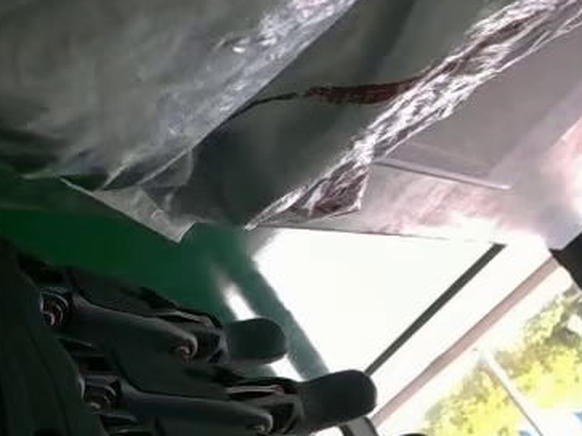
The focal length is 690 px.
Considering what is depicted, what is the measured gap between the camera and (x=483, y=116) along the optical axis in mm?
337

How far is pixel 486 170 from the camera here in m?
0.397

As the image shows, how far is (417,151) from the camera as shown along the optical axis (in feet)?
1.088

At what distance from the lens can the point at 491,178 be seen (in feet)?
1.345

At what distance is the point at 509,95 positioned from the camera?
33.5 cm

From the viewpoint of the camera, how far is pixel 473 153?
0.366 metres
